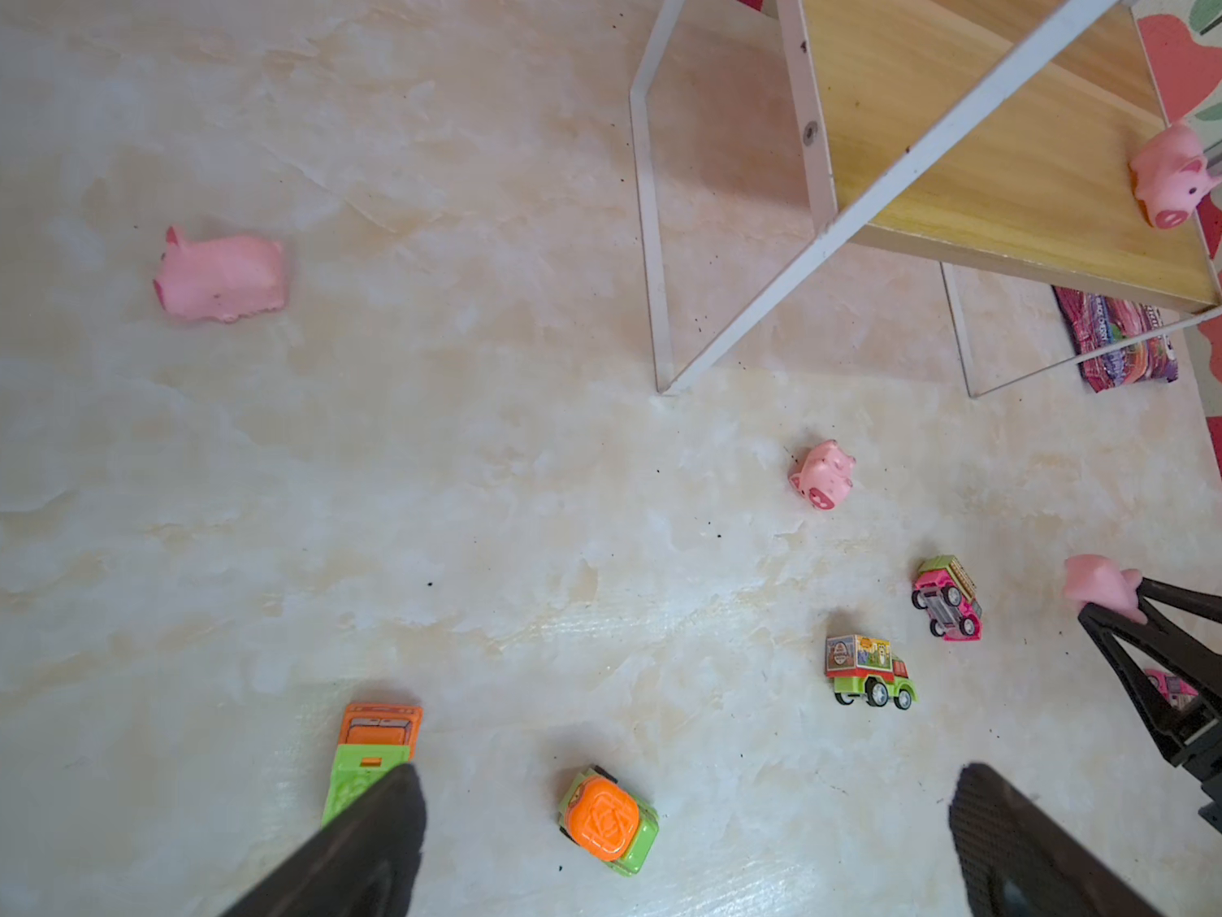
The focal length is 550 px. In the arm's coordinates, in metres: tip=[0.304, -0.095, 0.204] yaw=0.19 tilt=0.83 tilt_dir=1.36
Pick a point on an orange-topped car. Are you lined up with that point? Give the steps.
Orange-topped car: pixel (614, 824)
Where the gripper would land if it went straight down: (525, 699)
Gap right in the image ≈ 0.037 m
Gap up in the image ≈ -0.047 m
Image right, in the arm's axes = (cos(yaw), sin(yaw)) = (cos(0.19), sin(0.19)) = (0.982, 0.189)
Image up, in the arm's axes = (-sin(yaw), cos(yaw)) = (-0.189, 0.982)
Move = gap right × image right + gap up × image up = 0.037 × (0.982, 0.189) + (-0.047) × (-0.189, 0.982) = (0.045, -0.039) m
Goal = tip + move = (0.304, -0.095) + (0.045, -0.039) = (0.349, -0.134) m
Distance to move = √(0.045² + (-0.039)²) = 0.060 m
Lined up (within 0.02 m)? 0.060 ≥ 0.02, so no
